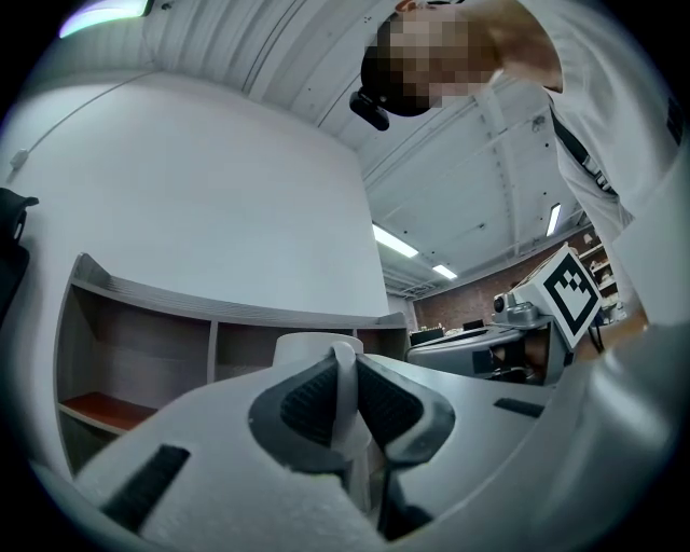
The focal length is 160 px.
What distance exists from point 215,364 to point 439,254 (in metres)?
3.908

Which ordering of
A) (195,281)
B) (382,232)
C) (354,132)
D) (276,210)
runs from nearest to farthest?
1. (195,281)
2. (276,210)
3. (354,132)
4. (382,232)

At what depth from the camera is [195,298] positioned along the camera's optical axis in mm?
295

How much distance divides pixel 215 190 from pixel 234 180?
8.8 centimetres

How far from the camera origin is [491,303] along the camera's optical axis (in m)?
3.613

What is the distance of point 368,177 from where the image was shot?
1.669m

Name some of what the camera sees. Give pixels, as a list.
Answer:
- cup [313, 349]

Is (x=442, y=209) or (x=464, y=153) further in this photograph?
(x=442, y=209)

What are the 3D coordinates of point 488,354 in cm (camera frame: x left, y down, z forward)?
(-10.7, 5.9, 9.0)

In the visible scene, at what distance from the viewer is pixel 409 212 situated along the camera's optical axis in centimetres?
218.4

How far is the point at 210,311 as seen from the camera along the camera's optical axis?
11.99 inches

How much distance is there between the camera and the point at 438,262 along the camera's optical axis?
142.43 inches

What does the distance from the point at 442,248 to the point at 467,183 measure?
159.0cm

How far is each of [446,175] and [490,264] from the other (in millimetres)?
3664

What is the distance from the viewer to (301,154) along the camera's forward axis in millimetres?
777

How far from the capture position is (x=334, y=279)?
593 millimetres

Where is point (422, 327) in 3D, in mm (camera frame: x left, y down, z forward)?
(-2491, 1689, 4863)

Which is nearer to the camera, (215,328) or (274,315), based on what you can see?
(215,328)
